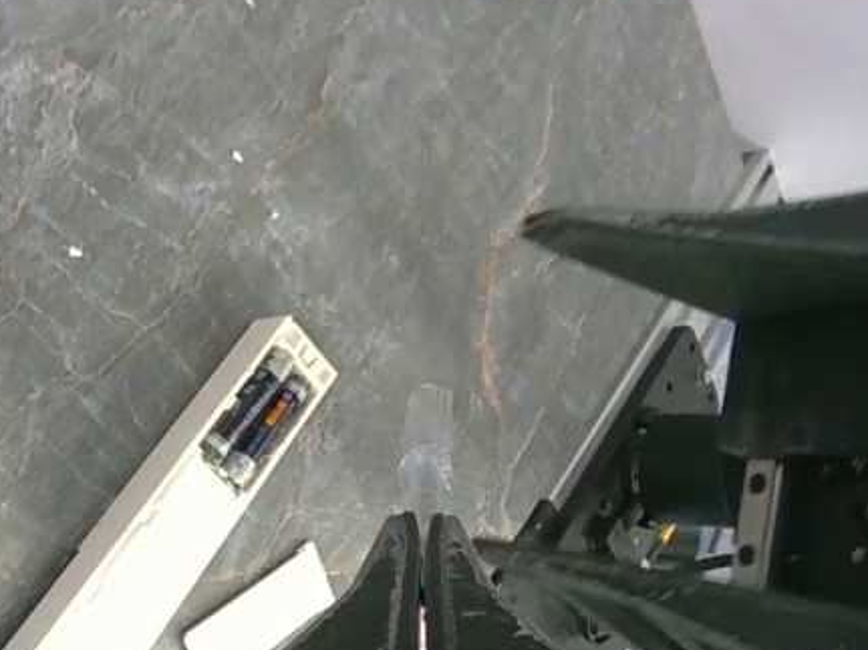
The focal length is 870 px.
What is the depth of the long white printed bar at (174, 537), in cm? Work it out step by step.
True size ≈ 3.3 cm
Opposite edges: (119, 496), (207, 562)
Size in pixels = sqrt((207 - 119)^2 + (562 - 496)^2) = 110 px
Depth = focal length * true size / size in pixels = 870 * 3.3 / 110 = 26.1 cm
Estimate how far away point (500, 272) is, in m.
0.415
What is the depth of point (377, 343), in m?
0.355
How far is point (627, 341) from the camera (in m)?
0.504
